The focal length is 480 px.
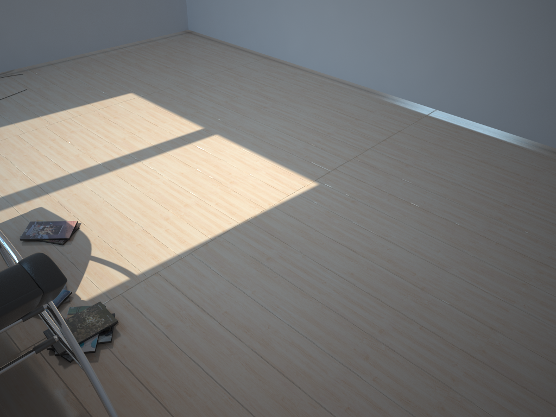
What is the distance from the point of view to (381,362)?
2403mm

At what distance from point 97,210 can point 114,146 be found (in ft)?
3.16

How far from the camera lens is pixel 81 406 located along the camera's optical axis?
85.5 inches

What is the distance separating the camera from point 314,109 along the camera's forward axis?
4.93m

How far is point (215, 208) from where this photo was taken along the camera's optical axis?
3.46m

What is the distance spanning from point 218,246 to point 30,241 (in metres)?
1.21

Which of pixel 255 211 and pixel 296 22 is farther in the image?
pixel 296 22

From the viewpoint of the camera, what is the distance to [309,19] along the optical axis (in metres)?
5.53

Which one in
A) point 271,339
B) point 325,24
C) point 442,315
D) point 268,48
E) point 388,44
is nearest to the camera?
point 271,339

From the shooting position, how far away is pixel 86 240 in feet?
10.3

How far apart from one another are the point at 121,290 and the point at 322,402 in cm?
131

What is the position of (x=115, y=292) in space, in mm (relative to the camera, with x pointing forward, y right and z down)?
(2754, -930, 483)

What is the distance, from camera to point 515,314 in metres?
2.69

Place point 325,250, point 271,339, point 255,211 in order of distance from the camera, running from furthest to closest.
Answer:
point 255,211
point 325,250
point 271,339

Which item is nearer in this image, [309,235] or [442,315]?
[442,315]

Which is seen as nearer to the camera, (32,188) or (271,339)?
(271,339)

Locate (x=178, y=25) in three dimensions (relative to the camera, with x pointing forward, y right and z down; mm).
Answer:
(6962, -1433, -2650)

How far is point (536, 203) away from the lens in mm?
3613

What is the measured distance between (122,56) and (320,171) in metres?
3.65

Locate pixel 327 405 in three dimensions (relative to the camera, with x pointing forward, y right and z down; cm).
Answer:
(221, 23, 90)

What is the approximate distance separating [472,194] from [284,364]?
215 cm

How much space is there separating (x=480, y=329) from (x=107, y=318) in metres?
1.98

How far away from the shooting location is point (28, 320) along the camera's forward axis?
101 inches
